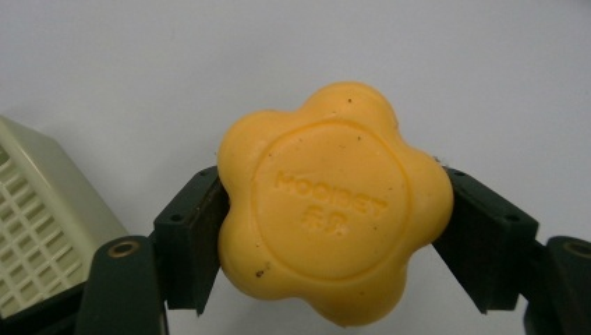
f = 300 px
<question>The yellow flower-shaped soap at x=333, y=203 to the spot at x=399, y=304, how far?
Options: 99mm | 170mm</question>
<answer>99mm</answer>
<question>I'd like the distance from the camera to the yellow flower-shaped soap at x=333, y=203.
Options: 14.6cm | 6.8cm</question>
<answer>6.8cm</answer>
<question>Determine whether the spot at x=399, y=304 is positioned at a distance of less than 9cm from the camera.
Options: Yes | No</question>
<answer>No</answer>
